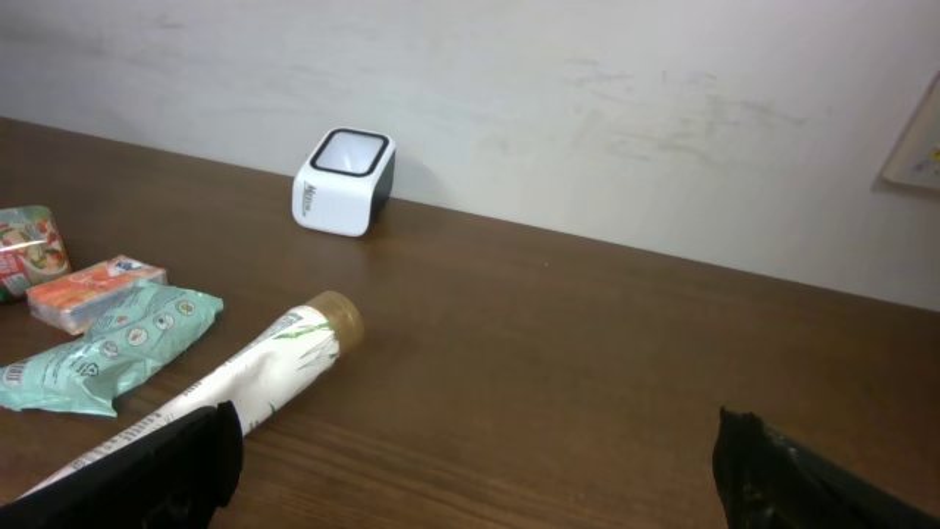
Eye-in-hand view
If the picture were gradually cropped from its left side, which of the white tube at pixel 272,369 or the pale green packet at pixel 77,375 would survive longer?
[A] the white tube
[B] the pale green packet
[A] the white tube
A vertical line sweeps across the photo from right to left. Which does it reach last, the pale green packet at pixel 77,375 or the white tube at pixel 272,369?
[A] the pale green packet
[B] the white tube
[A] the pale green packet
